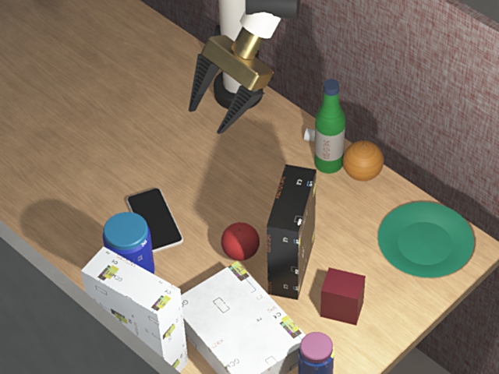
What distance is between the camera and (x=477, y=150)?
2741 mm

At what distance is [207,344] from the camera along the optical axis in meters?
2.322

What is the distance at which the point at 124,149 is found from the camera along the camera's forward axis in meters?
2.706

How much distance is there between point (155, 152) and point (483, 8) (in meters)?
1.923

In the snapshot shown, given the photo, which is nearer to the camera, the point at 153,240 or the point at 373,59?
the point at 153,240

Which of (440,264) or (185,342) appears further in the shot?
(440,264)

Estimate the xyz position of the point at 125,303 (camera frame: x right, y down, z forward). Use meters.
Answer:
(-0.212, 0.199, 2.203)

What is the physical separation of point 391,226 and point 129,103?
0.647 m

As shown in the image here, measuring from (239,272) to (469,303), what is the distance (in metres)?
0.895

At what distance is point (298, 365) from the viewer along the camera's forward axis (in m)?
2.357

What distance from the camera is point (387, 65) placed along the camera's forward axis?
2794 millimetres

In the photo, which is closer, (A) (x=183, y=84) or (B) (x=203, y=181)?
(B) (x=203, y=181)

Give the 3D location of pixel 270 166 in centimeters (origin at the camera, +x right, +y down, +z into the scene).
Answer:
(4.3, -4.3, 266.8)

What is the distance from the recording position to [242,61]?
2.257 meters

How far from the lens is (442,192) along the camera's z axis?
115.24 inches

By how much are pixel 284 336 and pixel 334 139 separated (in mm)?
449

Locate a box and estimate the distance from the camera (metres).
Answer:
(139,303), 2.172 metres

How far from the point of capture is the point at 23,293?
2020mm

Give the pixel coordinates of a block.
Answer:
[342,296]
